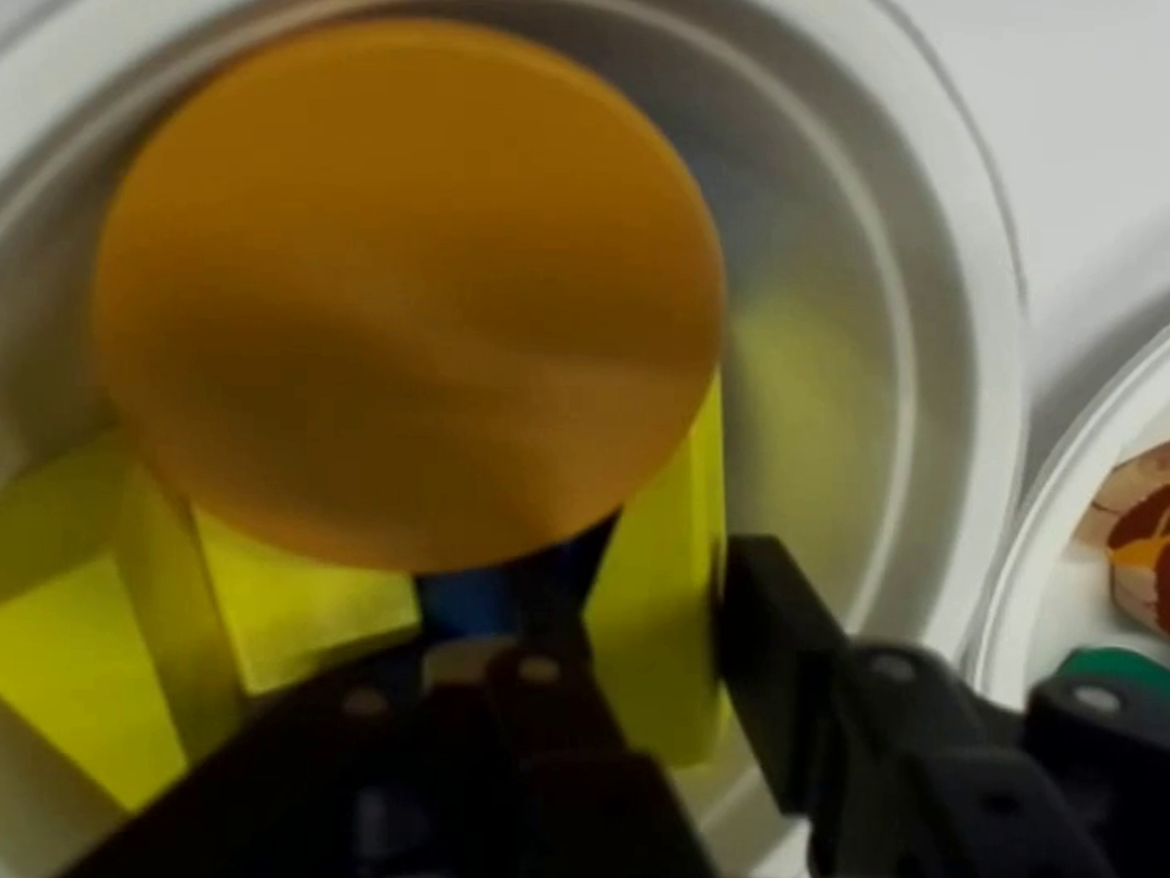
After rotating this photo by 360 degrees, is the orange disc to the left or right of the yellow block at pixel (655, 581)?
Left.

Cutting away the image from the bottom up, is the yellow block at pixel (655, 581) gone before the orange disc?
Yes.

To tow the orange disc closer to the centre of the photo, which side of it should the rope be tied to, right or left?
Right.

